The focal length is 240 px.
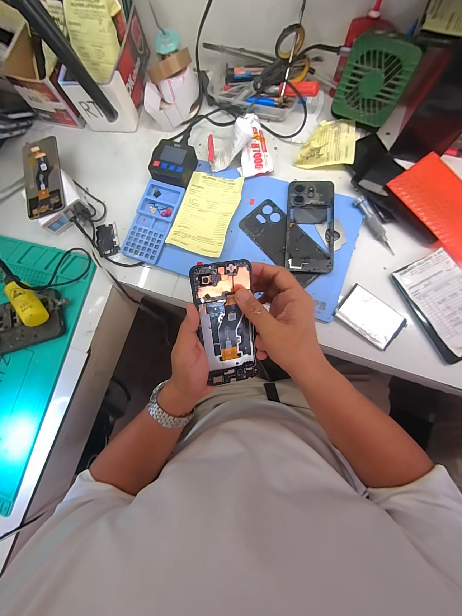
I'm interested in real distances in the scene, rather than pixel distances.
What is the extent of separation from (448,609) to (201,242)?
0.466 metres

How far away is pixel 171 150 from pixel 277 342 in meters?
0.391

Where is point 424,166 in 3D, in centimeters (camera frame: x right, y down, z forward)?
(31.5, -23.0, 40.3)

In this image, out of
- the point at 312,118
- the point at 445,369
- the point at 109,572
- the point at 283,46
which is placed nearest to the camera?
the point at 109,572

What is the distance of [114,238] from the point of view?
447 millimetres

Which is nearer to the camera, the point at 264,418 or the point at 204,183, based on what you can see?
the point at 264,418

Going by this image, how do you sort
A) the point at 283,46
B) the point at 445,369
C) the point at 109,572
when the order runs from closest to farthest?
the point at 109,572, the point at 445,369, the point at 283,46

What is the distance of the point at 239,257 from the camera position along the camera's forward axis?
16.54 inches

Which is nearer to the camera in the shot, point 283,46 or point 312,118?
point 283,46

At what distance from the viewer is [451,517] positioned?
10.21 inches

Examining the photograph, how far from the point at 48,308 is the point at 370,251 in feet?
1.819

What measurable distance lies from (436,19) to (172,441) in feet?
2.257

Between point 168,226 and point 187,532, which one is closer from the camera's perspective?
point 187,532

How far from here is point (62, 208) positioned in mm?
427

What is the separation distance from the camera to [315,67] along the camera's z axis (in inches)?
17.69

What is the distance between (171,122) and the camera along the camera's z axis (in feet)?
1.522

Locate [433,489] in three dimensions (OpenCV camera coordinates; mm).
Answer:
(239, 216, 287)

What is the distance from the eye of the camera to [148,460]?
34.6 centimetres

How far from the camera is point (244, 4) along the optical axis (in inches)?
16.43

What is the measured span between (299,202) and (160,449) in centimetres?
45.7

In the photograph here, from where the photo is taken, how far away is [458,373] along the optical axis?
1.216 ft

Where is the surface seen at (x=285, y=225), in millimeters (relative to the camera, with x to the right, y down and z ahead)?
(93, -141, 419)

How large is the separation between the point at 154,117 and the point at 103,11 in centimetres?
13.6
